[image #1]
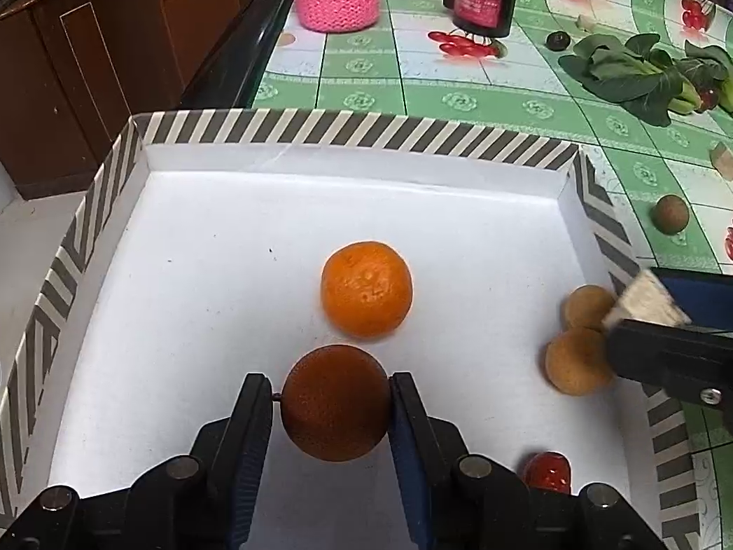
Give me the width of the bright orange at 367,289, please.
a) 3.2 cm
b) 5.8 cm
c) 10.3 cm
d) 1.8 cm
a
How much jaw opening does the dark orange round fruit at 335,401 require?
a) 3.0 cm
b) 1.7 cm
a
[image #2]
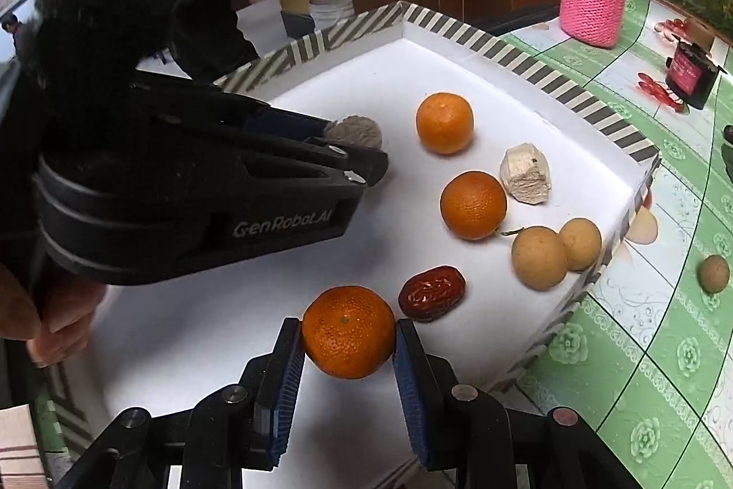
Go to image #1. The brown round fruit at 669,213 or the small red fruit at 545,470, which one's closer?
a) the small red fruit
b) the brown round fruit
a
